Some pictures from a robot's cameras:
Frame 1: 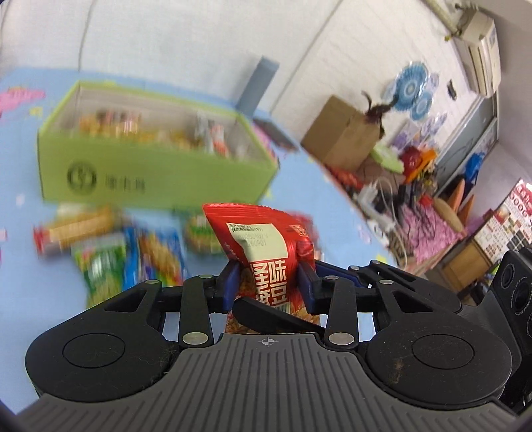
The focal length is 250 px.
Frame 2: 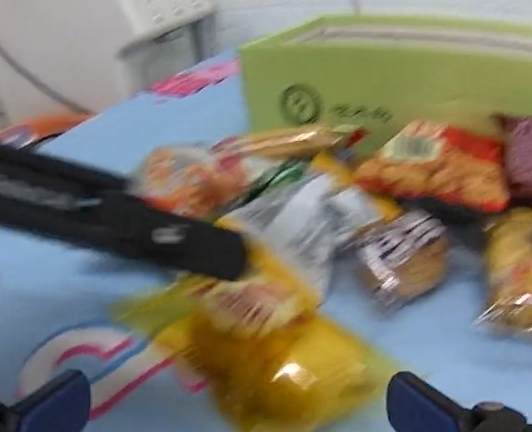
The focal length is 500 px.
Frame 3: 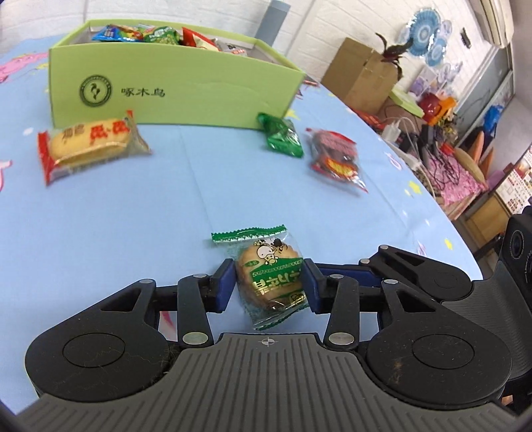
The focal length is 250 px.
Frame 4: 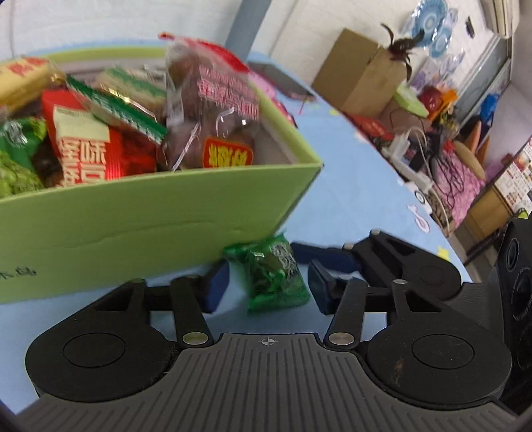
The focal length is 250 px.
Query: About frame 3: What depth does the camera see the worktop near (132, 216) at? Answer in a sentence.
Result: Judging by eye, the worktop near (132, 216) is 16.4 cm from the camera.
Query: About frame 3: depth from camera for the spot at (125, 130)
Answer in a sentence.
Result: Judging by eye, the spot at (125, 130) is 18.4 cm from the camera.
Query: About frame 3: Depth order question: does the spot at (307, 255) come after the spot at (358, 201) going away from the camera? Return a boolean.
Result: False
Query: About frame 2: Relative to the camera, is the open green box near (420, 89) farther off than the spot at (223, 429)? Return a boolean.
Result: True
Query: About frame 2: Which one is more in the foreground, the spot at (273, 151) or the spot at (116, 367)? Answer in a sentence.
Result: Looking at the spot at (273, 151) and the spot at (116, 367), the camera sits closer to the spot at (116, 367).
